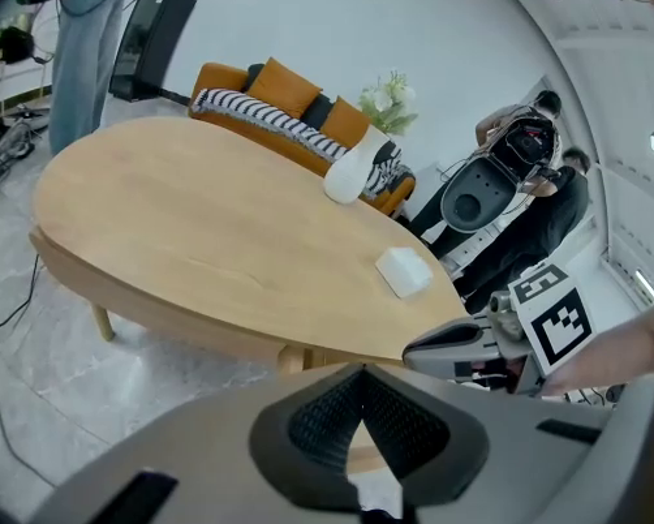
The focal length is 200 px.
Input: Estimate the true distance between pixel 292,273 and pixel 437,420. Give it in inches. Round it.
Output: 10 inches
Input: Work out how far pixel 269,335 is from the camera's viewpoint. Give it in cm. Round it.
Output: 20 centimetres
